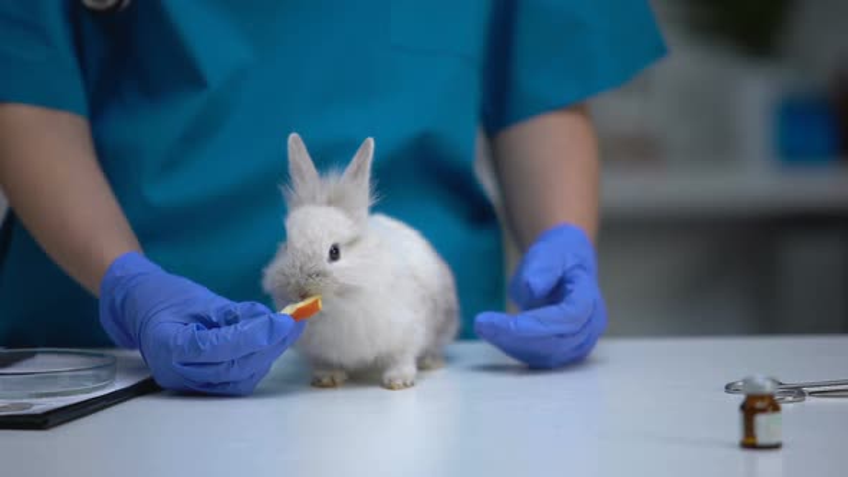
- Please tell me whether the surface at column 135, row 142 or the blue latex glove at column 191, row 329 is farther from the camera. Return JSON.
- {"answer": "surface at column 135, row 142"}
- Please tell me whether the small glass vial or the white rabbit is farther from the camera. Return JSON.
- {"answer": "white rabbit"}
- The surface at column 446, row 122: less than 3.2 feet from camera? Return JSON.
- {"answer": false}
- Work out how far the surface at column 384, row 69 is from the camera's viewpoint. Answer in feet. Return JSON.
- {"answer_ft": 4.5}
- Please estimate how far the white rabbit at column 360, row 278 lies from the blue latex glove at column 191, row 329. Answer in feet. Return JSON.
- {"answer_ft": 0.5}
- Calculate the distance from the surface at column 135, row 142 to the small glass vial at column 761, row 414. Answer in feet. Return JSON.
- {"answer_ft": 2.2}
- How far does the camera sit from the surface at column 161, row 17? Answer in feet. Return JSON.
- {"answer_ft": 4.4}
